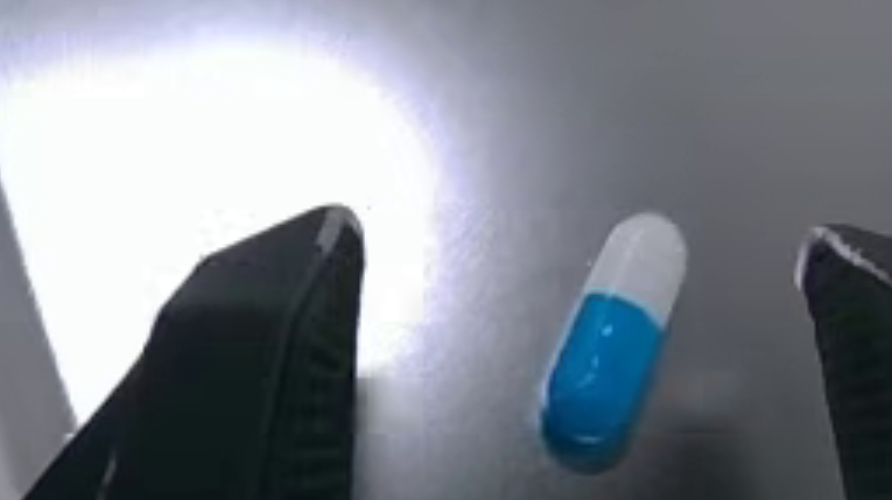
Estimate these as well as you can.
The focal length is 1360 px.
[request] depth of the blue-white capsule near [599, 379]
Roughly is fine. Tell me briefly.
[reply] Its depth is about 12 cm.
